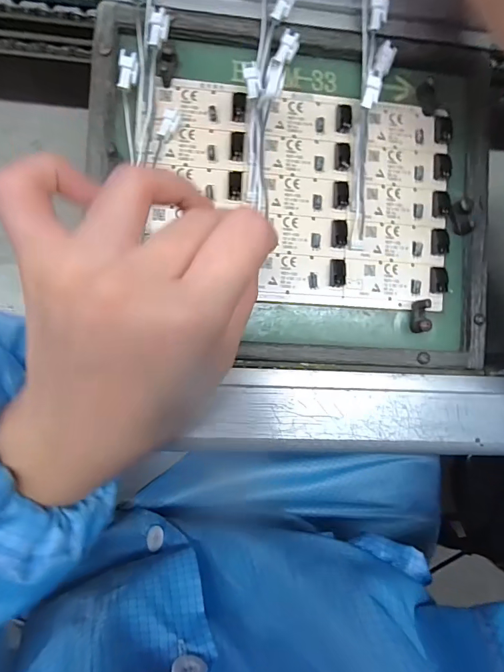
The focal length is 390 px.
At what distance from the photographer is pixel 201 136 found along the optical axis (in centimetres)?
23.5

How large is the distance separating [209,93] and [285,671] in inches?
13.38

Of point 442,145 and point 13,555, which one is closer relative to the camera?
point 13,555

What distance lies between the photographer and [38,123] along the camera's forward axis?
0.328 meters

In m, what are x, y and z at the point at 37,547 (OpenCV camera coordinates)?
(-0.083, 0.081, 0.150)

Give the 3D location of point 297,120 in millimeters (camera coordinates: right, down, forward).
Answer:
(28, -134, 241)

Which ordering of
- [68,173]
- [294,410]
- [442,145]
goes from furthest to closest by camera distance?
[442,145], [294,410], [68,173]

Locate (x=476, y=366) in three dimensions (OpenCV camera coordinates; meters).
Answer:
(0.138, 0.019, 0.240)

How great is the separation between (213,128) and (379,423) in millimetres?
203

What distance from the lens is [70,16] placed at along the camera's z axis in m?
0.237

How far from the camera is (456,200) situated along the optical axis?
0.242 meters

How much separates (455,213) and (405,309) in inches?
2.71

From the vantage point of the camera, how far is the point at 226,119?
0.236 metres

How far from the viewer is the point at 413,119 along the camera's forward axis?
24.9 cm

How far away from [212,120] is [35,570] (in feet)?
0.800

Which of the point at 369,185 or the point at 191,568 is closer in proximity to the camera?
the point at 369,185

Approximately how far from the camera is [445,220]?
0.249 metres

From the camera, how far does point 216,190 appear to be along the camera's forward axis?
23.4cm

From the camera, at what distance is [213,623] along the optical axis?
0.796 feet

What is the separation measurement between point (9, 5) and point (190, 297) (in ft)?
0.806

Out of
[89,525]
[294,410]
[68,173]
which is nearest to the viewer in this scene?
[68,173]

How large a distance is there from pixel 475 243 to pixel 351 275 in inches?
3.15

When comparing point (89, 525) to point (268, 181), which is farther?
point (268, 181)
